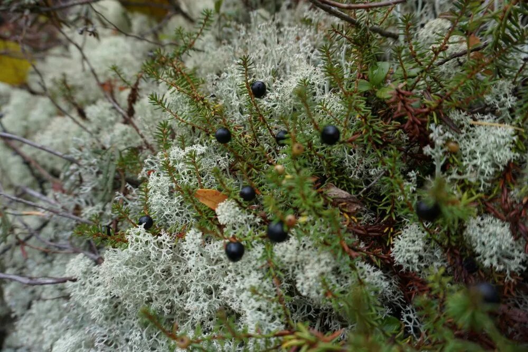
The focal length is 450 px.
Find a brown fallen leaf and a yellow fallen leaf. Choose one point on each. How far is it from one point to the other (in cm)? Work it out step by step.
Brown fallen leaf: at (342, 199), depth: about 17.3 cm
Yellow fallen leaf: at (210, 197), depth: about 17.9 cm
Offset across the image: about 5.2 cm
Depth offset = 17.9 - 17.3 = 0.6 cm
Straight-line distance = sqrt(offset across the image^2 + depth offset^2) = sqrt(5.2^2 + 0.6^2) = 5.2 cm
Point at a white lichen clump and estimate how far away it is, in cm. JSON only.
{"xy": [416, 250], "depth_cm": 16.5}
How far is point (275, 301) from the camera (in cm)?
15.9
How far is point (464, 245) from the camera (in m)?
0.163
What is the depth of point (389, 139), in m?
0.176
